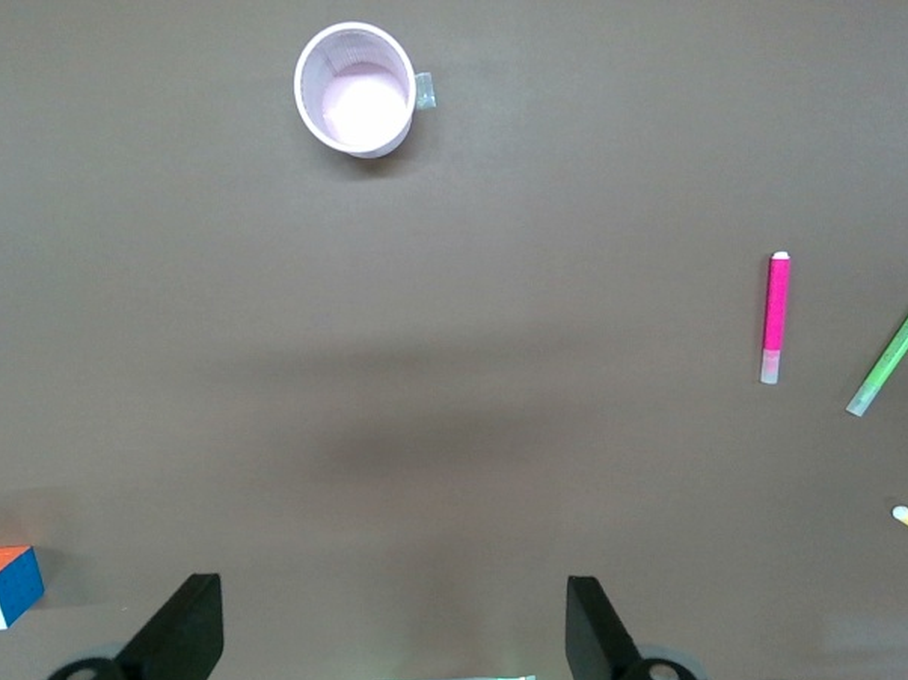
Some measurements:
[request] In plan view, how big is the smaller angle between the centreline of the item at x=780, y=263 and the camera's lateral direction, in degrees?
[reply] 85
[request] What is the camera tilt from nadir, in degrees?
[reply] 14
